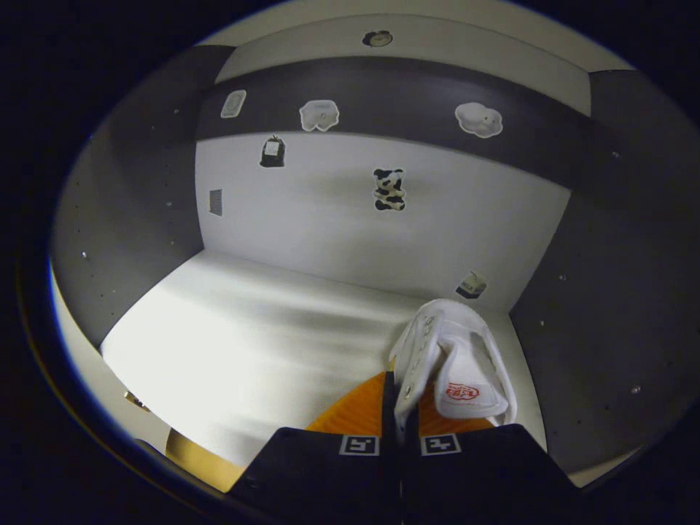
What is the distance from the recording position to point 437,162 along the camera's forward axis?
20.1cm

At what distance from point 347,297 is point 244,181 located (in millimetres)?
219

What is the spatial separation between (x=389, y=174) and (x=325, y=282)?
0.175 meters

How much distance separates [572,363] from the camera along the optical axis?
112 mm

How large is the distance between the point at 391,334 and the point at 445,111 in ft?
0.882

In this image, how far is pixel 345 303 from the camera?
27.8 centimetres

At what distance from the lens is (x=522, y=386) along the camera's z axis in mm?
157

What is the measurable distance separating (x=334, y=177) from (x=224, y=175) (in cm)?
16.8

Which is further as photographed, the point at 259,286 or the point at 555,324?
the point at 259,286

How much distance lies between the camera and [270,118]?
0.719ft

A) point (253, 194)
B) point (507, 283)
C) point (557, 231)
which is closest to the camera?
point (557, 231)

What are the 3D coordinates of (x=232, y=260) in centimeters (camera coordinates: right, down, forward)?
(-19.3, -0.4, 34.7)

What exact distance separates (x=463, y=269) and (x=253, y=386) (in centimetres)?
26.4

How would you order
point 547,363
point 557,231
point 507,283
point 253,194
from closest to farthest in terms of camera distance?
point 547,363, point 557,231, point 507,283, point 253,194

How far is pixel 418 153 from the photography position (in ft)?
0.661

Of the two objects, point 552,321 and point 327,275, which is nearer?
point 552,321

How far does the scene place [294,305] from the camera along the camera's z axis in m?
0.269

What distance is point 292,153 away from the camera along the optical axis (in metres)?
0.237

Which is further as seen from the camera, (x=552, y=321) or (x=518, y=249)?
(x=518, y=249)

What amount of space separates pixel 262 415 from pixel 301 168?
276mm

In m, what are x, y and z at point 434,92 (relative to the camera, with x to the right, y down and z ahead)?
(0.070, -0.193, 0.161)

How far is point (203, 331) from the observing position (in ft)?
0.704

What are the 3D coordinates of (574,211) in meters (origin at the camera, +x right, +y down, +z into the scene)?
(0.227, -0.065, 0.152)
